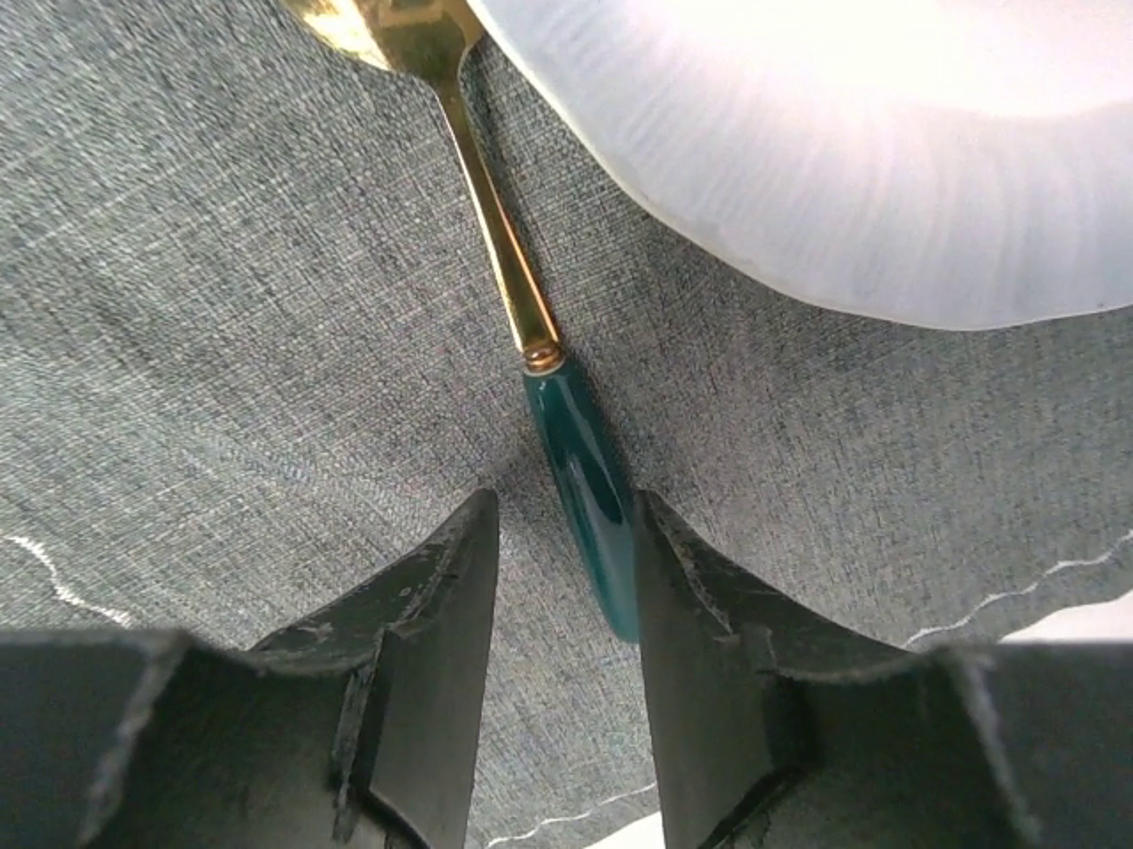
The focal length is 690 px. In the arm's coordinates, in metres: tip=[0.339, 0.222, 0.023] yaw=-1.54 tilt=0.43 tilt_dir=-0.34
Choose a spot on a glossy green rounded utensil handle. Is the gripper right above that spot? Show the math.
Glossy green rounded utensil handle: at (588, 473)
Where the gripper would land: (556, 479)
Error right in the picture: about 0.007 m
Error up in the picture: about 0.002 m
Picture right, in the arm's axes = (cos(yaw), sin(yaw)) = (cos(-1.54), sin(-1.54)) = (0.031, -1.000)
Picture up, in the arm's axes = (-sin(yaw), cos(yaw)) = (1.000, 0.031)
Move = error right * picture right + error up * picture up = 0.007 * (0.031, -1.000) + 0.002 * (1.000, 0.031) = (0.002, -0.007) m
New position = tip + move = (0.339, 0.222) + (0.002, -0.007) = (0.341, 0.215) m
Distance to move = sqrt(0.002^2 + (-0.007)^2) = 0.007 m
Lined up (within 0.02 m)? 0.007 < 0.02, so yes
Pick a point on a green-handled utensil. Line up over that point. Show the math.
Green-handled utensil: at (422, 39)
Where the gripper would land: (556, 479)
Error right in the picture: about -0.022 m
Error up in the picture: about 0.088 m
Picture right, in the arm's axes = (cos(yaw), sin(yaw)) = (cos(-1.54), sin(-1.54)) = (0.031, -1.000)
Picture up, in the arm's axes = (-sin(yaw), cos(yaw)) = (1.000, 0.031)
Move = error right * picture right + error up * picture up = -0.022 * (0.031, -1.000) + 0.088 * (1.000, 0.031) = (0.087, 0.025) m
New position = tip + move = (0.339, 0.222) + (0.087, 0.025) = (0.426, 0.247) m
Distance to move = sqrt(0.087^2 + 0.025^2) = 0.091 m
Lined up before moving (within 0.02 m)? 0.091 >= 0.02, so no
